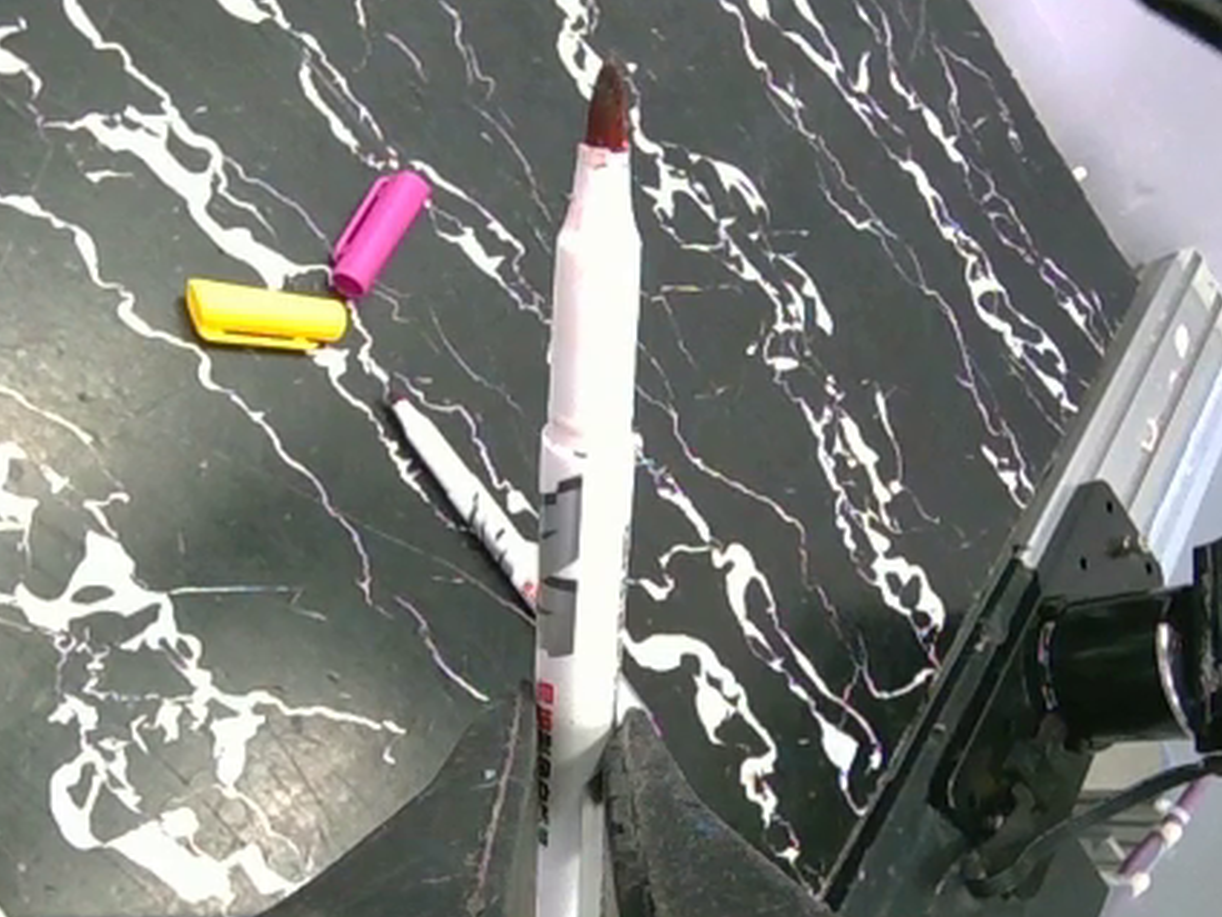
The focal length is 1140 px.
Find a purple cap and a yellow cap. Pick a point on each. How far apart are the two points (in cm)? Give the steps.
Purple cap: at (396, 197), depth ≈ 32.5 cm
Yellow cap: at (232, 312), depth ≈ 29.2 cm
Gap in the image plane ≈ 5.6 cm
Depth gap = 32.5 − 29.2 = 3.3 cm
Total distance = √(gap in the image plane² + depth gap²) = √(5.6² + 3.3²) = 6.5 cm
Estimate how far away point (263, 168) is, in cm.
31.4
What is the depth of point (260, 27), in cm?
32.0
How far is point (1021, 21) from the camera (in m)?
0.555
